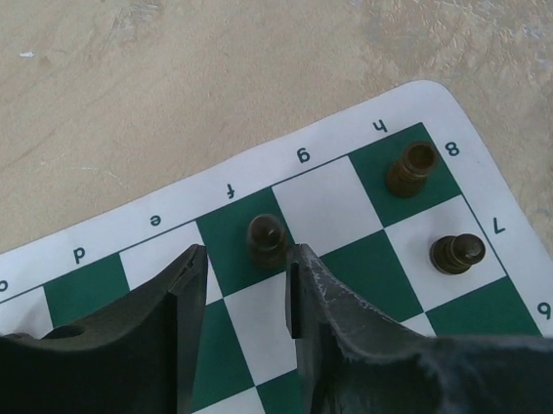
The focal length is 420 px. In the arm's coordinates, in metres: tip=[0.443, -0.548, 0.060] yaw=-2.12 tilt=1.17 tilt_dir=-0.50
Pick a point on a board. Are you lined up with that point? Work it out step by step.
Board: pixel (306, 179)
Going straight down, the gripper lands at: (262, 265)
Gap right in the picture ≈ 0.019 m
Gap up in the picture ≈ 0.040 m
Picture right, in the arm's axes = (cos(yaw), sin(yaw)) = (cos(-2.12), sin(-2.12)) = (-0.522, -0.853)
Picture up, in the arm's axes = (-sin(yaw), cos(yaw)) = (0.853, -0.522)
Move = gap right × picture right + gap up × picture up = 0.019 × (-0.522, -0.853) + 0.040 × (0.853, -0.522) = (0.024, -0.037) m
Target = tip + move = (0.443, -0.548) + (0.024, -0.037) = (0.467, -0.585) m
Length of the move = √(0.024² + (-0.037)²) = 0.044 m
Lined up (within 0.02 m)? 0.044 ≥ 0.02, so no
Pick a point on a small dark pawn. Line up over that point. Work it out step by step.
Small dark pawn: pixel (455, 252)
Going straight down, the gripper lands at: (262, 265)
Gap right in the picture ≈ 0.073 m
Gap up in the picture ≈ 0.001 m
Picture right, in the arm's axes = (cos(yaw), sin(yaw)) = (cos(-2.12), sin(-2.12)) = (-0.522, -0.853)
Picture up, in the arm's axes = (-sin(yaw), cos(yaw)) = (0.853, -0.522)
Move = gap right × picture right + gap up × picture up = 0.073 × (-0.522, -0.853) + 0.001 × (0.853, -0.522) = (-0.037, -0.063) m
Target = tip + move = (0.443, -0.548) + (-0.037, -0.063) = (0.406, -0.611) m
Length of the move = √((-0.037)² + (-0.063)²) = 0.073 m
Already lined up (within 0.02 m)? 0.073 ≥ 0.02, so no
